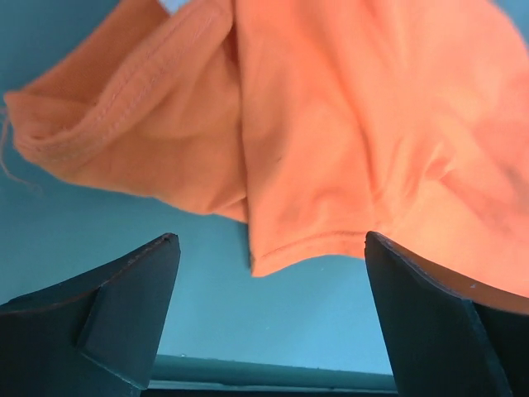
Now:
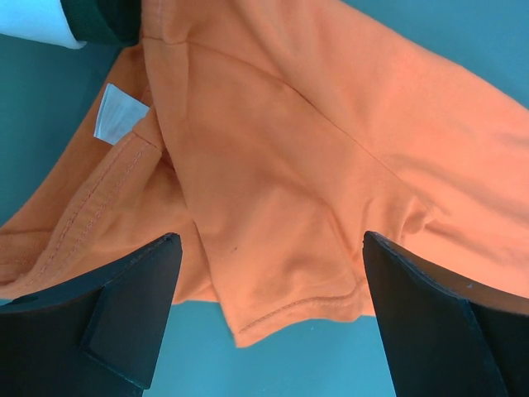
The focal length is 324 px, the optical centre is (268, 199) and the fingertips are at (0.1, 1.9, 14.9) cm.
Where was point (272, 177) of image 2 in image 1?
[323, 92]
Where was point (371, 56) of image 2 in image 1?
out of view
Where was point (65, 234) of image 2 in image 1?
[112, 103]
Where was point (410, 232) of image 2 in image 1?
[430, 179]
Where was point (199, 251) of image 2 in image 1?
[238, 161]
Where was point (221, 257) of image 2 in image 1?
[262, 167]
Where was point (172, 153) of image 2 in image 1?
[242, 28]
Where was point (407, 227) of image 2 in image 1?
[429, 174]
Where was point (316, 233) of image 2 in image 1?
[350, 163]
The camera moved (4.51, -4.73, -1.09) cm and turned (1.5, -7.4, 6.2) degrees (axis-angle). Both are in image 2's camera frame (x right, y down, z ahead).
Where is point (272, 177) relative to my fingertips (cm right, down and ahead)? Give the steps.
Match in image 1: (323, 92)
Lens distortion: small
Without the rotation = (323, 92) rotated by (-1.5, 7.4, -6.2) degrees = (355, 91)
Parallax in y = 91 - 177 = -86 px
Pixels from centre = 91 - 199 = -108 px
Depth = (focal length * move down - pixels from centre * move ahead) / parallax = (324 * (-4.73) - (-108) * (-1.09)) / (-86) = (-1532.52 - 117.72) / (-86) = -1650.24 / (-86) = 19.2 cm
Right of the camera = (x - centre x) * depth / focal length = (272 - 268) * 19.2 / 324 = 0.2 cm
Down from the camera = (y - centre y) * depth / focal length = (177 - 199) * 19.2 / 324 = -1.3 cm
From the fingertips = (right, down, depth) - fingertips = (0.2, -1.3, 19.2) - (0.1, 1.9, 14.9) = (0.1, -3.2, 4.3) cm
Would the fingertips close on that exact spot? no
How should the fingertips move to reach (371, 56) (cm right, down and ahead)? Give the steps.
Match in image 1: out of view, so can't triangulate
Depth by eye: about 18.8 cm
Right of the camera = (x - centre x) * depth / focal length = (371 - 268) * 18.8 / 324 = 6.0 cm
Down from the camera = (y - centre y) * depth / focal length = (56 - 199) * 18.8 / 324 = -8.3 cm
From the fingertips = (right, down, depth) - fingertips = (6.0, -8.3, 18.8) - (0.1, 1.9, 14.9) = (5.9, -10.2, 3.9) cm
Would the fingertips close on that exact spot? no
